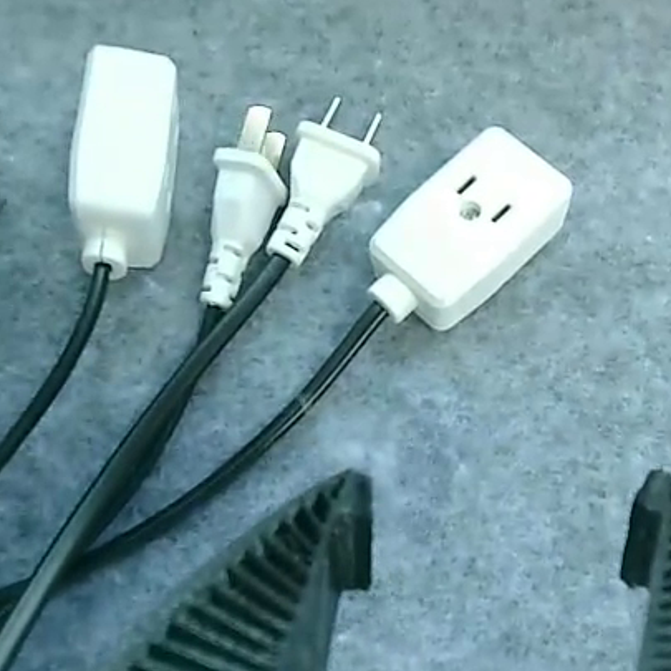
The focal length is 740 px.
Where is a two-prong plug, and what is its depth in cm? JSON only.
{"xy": [332, 168], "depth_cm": 19.7}
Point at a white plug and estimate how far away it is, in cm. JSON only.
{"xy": [468, 229], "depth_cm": 18.0}
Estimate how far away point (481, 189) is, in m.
0.185
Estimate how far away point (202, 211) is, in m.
0.202
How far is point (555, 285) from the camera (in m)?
0.200
